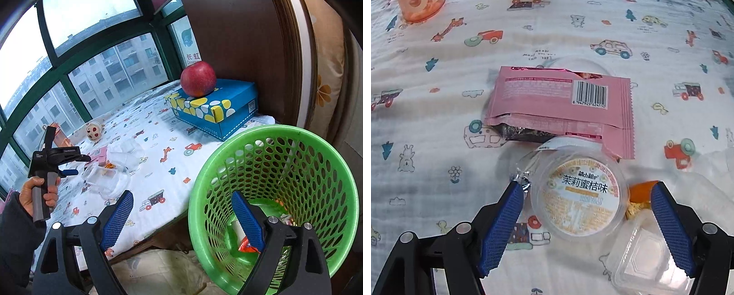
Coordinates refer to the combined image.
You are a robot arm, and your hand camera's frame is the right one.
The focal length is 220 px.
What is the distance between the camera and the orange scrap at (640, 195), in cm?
around 16.3 cm

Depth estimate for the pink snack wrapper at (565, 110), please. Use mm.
around 170 mm

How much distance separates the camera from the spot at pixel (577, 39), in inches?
around 9.4 in

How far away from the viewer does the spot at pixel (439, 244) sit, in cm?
around 7.3 cm

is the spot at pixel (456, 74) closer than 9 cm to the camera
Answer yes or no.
no

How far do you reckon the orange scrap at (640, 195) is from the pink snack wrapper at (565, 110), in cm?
around 9.3 cm

